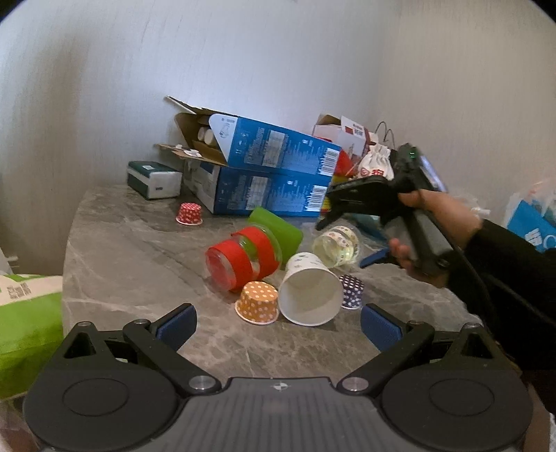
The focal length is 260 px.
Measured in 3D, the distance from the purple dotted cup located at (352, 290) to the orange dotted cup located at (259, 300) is 5.4 inches.
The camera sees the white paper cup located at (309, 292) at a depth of 10.8 inches.
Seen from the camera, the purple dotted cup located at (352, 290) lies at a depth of 13.1 inches.
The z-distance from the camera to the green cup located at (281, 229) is 14.9 inches.
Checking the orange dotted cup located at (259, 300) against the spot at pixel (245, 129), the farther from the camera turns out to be the spot at pixel (245, 129).
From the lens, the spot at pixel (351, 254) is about 16.8 inches away.
